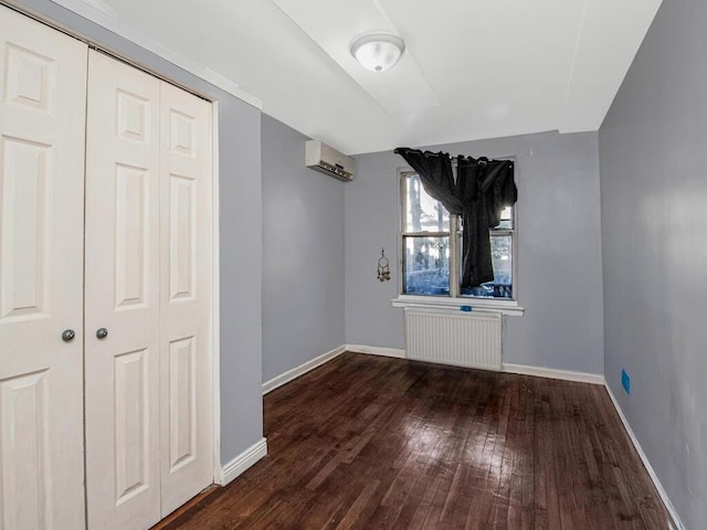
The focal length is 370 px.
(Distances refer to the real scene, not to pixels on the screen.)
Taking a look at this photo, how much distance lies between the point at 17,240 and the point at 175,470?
4.13ft

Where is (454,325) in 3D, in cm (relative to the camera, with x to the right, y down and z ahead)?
(112, 67, 409)

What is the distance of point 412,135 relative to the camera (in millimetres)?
3982

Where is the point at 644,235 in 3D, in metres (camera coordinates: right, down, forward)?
(1.76, -0.18, 2.22)

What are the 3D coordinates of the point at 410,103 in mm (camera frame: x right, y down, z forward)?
(484, -1376, 3127)

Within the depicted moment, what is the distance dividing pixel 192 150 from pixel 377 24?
122cm

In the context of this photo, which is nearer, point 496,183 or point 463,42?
point 463,42

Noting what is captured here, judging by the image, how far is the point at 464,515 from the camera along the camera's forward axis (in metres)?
1.83

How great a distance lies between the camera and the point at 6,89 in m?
1.22

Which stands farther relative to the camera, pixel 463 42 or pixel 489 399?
pixel 489 399

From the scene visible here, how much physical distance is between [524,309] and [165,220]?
3568 mm

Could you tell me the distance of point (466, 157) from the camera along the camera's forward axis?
418 cm

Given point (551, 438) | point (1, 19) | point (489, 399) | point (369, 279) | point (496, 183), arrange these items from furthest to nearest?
point (369, 279) > point (496, 183) > point (489, 399) > point (551, 438) > point (1, 19)

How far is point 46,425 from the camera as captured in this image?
4.41ft

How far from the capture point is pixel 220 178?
2012mm

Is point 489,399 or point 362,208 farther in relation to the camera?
point 362,208

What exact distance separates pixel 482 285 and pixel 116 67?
376cm

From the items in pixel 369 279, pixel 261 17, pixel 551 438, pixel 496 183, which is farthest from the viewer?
pixel 369 279

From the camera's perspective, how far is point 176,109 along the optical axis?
181 cm

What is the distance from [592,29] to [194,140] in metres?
2.27

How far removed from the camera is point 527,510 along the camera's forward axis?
73.5 inches

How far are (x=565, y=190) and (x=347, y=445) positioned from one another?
127 inches

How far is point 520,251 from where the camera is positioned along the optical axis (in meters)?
3.97
